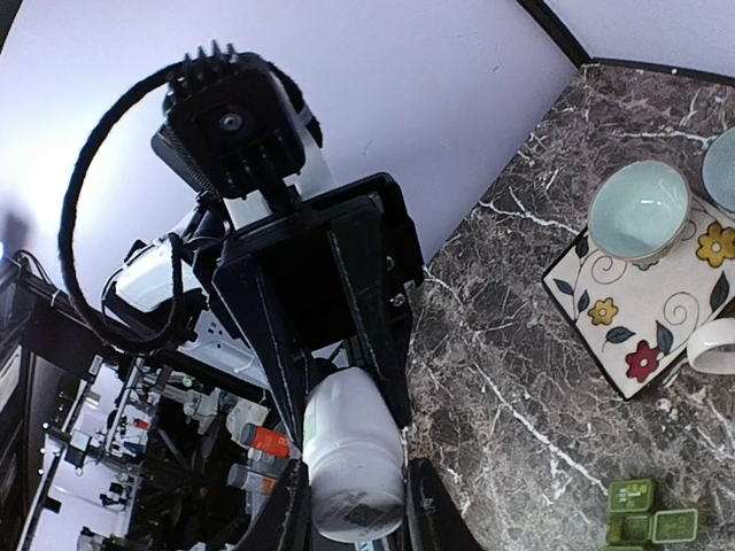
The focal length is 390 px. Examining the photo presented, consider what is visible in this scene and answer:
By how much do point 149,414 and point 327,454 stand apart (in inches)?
149.86

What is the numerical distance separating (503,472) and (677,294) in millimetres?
269

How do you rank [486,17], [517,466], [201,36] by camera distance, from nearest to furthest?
[517,466], [201,36], [486,17]

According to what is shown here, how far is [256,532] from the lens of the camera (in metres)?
0.062

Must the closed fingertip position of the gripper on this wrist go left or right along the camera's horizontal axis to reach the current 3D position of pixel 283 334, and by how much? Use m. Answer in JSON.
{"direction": "left", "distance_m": 0.027}

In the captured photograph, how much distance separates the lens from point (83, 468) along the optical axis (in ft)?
8.504

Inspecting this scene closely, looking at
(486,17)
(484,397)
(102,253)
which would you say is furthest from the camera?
(102,253)

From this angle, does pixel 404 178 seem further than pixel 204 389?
No

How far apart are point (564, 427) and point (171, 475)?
3.389 metres

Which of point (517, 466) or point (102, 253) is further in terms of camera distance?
point (102, 253)

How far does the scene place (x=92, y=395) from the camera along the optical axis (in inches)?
130.72

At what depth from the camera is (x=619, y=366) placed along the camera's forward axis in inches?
12.68

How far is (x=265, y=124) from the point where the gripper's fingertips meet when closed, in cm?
10.8

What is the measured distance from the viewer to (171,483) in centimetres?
276.3

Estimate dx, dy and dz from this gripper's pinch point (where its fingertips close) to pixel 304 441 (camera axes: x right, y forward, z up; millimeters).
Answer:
(-16, 16, 3)

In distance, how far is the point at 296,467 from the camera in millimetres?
89

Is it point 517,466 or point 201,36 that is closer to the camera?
point 517,466

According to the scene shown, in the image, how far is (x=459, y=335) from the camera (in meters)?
0.569

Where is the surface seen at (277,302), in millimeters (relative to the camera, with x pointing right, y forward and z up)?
(-30, 147, -10)

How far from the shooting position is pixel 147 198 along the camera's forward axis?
64.3 cm

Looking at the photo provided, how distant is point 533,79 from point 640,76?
224 millimetres

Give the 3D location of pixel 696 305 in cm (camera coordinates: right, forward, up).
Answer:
(32.1, 27.5, -2.8)

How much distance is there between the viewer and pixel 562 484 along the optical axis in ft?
1.057

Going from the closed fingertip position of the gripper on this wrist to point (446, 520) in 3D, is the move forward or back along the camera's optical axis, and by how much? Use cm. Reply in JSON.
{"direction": "back", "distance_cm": 2.8}

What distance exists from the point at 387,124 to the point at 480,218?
231 millimetres

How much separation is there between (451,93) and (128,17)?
58.4 cm

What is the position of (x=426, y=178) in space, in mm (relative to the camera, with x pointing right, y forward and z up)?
(129, 704, 181)
